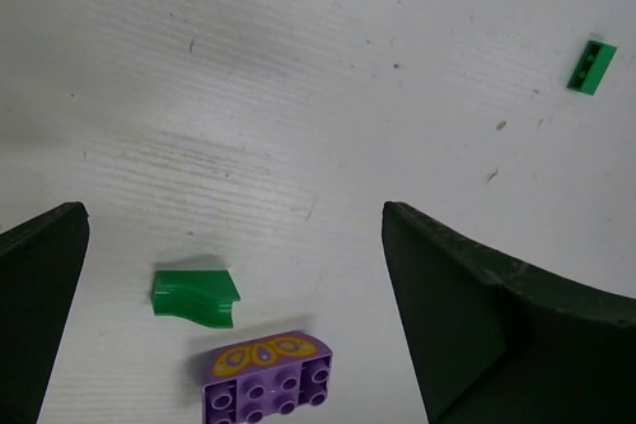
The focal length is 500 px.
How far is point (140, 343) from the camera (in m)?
0.218
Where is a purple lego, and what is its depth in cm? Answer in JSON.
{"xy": [262, 377], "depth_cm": 22.4}
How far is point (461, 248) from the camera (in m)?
0.102
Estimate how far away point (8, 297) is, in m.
0.104
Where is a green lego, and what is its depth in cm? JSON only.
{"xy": [598, 55], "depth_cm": 22.7}
